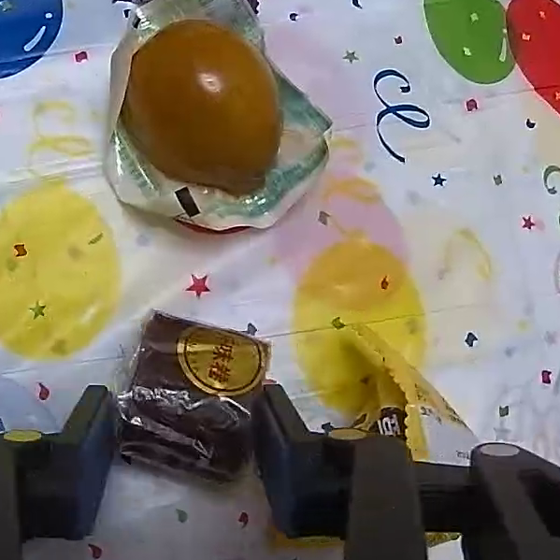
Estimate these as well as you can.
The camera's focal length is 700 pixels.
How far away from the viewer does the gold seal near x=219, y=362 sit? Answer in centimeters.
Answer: 14.6
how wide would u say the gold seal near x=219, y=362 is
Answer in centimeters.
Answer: 1.9
